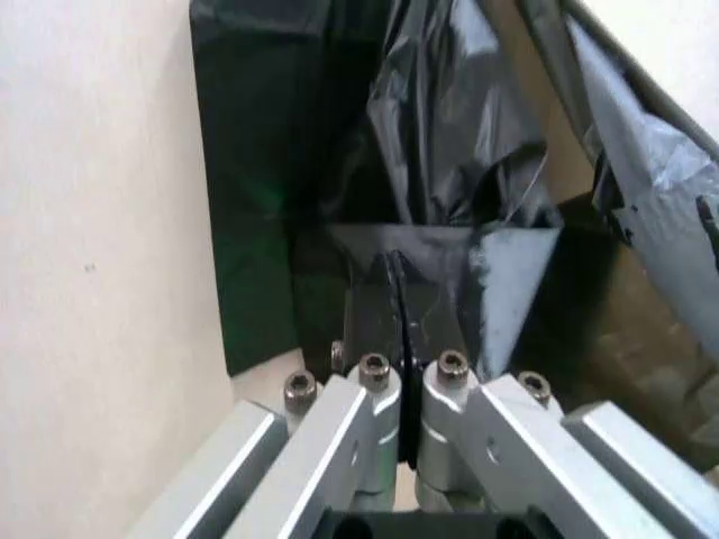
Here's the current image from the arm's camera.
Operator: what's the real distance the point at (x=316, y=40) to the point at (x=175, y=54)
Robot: 4.5 in
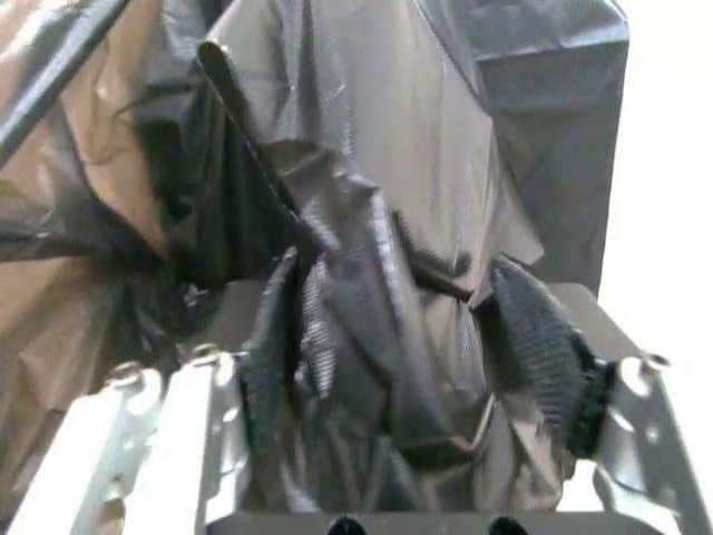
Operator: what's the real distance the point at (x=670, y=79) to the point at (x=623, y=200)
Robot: 2.3 in
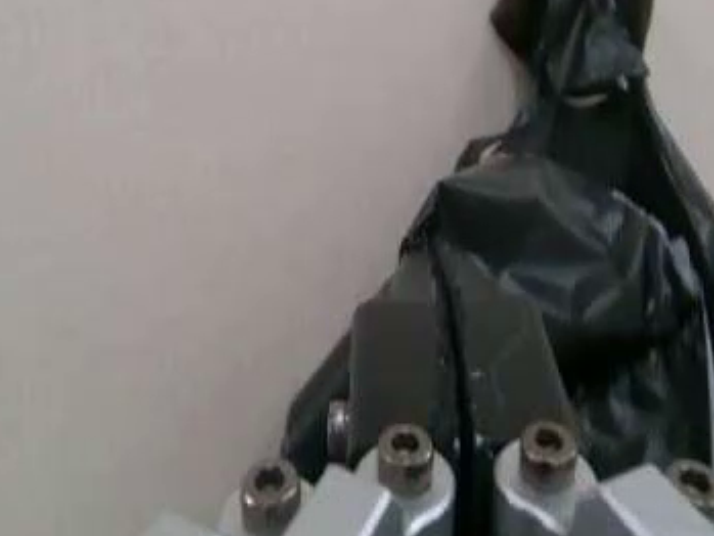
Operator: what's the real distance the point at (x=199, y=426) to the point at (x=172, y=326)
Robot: 1.4 in
